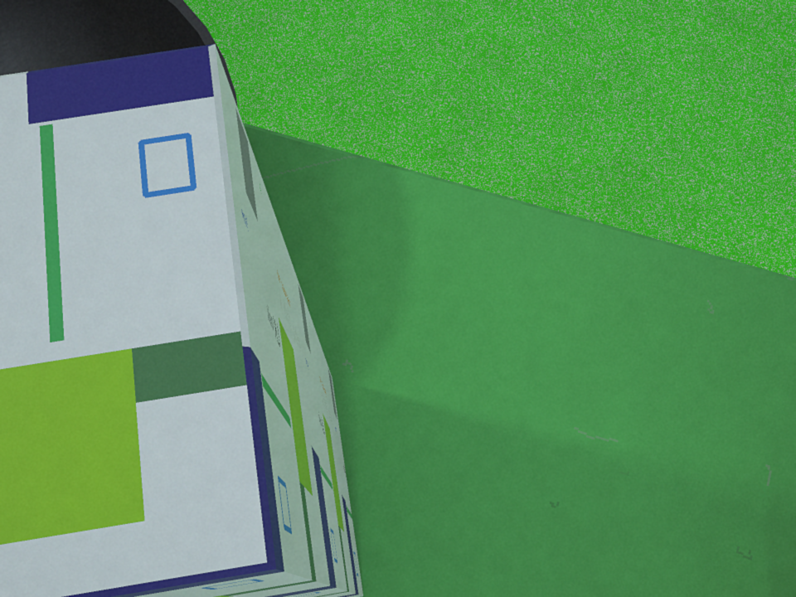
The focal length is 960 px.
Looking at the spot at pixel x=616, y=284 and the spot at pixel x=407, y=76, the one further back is the spot at pixel x=407, y=76.
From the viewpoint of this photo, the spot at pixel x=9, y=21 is 30.9 centimetres away.
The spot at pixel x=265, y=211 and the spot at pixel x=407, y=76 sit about 112.5 centimetres from each other.
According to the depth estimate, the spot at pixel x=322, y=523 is 17.5 centimetres from the camera.
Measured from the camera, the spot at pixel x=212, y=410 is 10.8 centimetres away.
